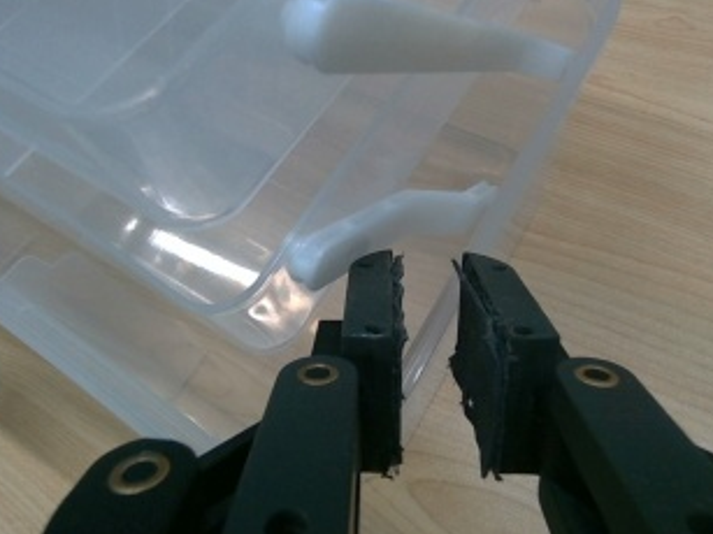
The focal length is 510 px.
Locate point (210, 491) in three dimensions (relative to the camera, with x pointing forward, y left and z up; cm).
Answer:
(6.2, 1.8, -2.7)

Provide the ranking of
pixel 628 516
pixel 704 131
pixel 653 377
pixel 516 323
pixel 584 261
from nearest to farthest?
1. pixel 628 516
2. pixel 516 323
3. pixel 653 377
4. pixel 584 261
5. pixel 704 131

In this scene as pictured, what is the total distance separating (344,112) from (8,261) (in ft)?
0.592

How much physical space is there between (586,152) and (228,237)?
17.6cm

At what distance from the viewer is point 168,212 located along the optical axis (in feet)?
0.820

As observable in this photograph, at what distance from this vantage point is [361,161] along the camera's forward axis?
245 millimetres

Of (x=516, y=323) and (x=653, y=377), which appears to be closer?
(x=516, y=323)

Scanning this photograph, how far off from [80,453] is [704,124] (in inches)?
12.53

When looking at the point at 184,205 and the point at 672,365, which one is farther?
the point at 184,205

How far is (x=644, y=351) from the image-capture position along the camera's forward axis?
0.192 metres

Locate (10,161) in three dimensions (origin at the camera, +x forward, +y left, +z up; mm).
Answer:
(272, 181, 56)

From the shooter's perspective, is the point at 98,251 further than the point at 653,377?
Yes

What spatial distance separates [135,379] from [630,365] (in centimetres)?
20.0

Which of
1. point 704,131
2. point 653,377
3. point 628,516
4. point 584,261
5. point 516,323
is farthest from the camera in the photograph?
point 704,131

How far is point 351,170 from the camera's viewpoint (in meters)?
0.243

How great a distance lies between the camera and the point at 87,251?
24.8 cm

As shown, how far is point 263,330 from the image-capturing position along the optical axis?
0.213 m

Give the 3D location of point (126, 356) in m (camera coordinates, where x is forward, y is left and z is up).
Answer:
(0.222, 0.098, -0.038)

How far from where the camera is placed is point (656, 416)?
60 millimetres

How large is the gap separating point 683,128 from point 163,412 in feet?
0.887

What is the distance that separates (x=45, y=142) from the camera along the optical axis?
27.4 centimetres

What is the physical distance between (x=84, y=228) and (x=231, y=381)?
11.3 centimetres

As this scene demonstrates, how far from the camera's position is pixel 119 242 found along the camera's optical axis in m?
0.246
